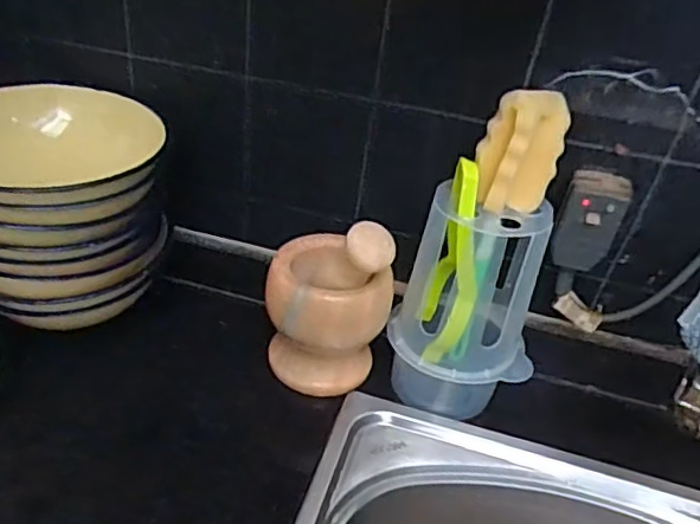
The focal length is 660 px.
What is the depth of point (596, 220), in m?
0.478
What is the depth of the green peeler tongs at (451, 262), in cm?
51.0
